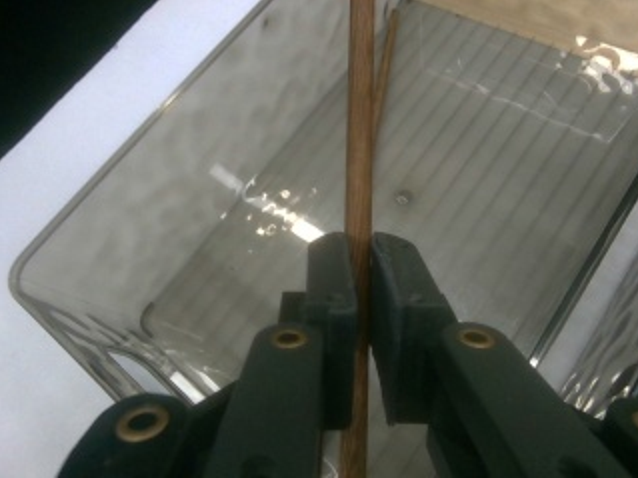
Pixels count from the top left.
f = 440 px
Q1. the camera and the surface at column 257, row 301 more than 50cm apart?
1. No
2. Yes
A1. 1

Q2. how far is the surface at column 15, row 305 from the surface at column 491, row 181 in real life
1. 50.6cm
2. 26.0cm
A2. 2

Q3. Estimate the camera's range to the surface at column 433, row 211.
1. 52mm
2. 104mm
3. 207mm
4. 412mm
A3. 3

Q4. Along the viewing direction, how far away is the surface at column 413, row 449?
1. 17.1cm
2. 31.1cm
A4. 1

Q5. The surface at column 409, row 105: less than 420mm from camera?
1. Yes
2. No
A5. 1

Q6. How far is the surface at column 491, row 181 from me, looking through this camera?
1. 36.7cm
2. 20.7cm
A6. 2

